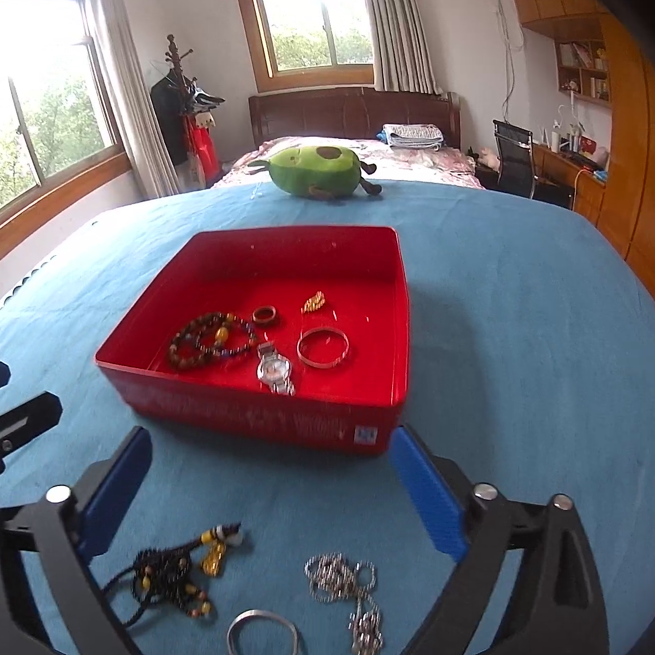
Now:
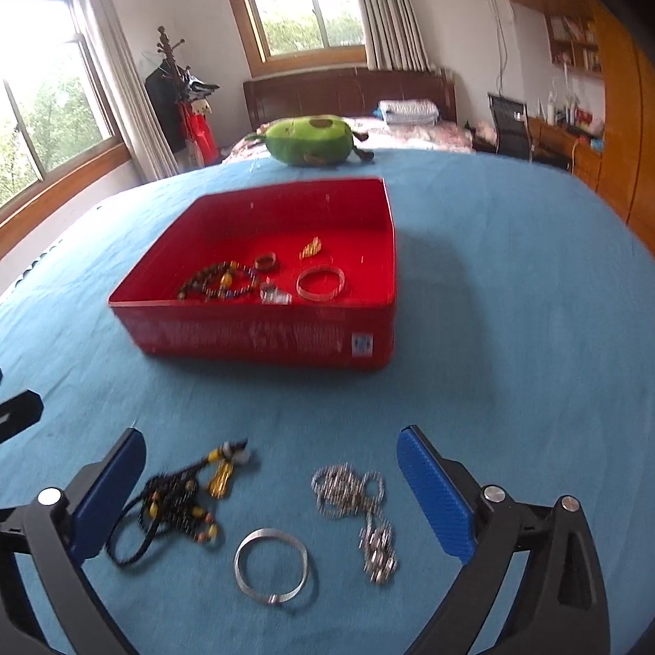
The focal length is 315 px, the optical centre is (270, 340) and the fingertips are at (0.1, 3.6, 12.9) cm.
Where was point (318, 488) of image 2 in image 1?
[311, 573]
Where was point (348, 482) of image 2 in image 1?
[341, 572]
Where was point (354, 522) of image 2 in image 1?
[344, 606]
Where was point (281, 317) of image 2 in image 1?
[281, 405]
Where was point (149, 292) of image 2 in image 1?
[139, 346]
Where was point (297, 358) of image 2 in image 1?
[296, 440]
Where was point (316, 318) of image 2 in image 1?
[319, 410]
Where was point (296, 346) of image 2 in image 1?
[296, 431]
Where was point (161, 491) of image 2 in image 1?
[153, 566]
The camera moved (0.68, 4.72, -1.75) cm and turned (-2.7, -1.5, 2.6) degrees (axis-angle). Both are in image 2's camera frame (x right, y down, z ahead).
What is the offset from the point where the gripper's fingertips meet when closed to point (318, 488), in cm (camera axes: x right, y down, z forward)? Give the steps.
Match in image 1: (311, 573)
Lens distortion: too large to triangulate
Depth ≈ 18.4 cm
Right of the camera ≈ 3.0 cm
Down from the camera ≈ 9.5 cm
From the fingertips = (right, down, depth) − fingertips = (3.0, 9.5, 18.4) − (0.1, 3.6, 12.9) = (2.9, 5.9, 5.5) cm
Between the fingers? no
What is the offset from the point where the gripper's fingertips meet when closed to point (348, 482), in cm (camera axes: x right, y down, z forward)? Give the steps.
Match in image 1: (341, 572)
Lens distortion: too large to triangulate
Depth ≈ 18.0 cm
Right of the camera ≈ 4.9 cm
Down from the camera ≈ 9.0 cm
From the fingertips = (right, down, depth) − fingertips = (4.9, 9.0, 18.0) − (0.1, 3.6, 12.9) = (4.8, 5.4, 5.1) cm
Between the fingers? no
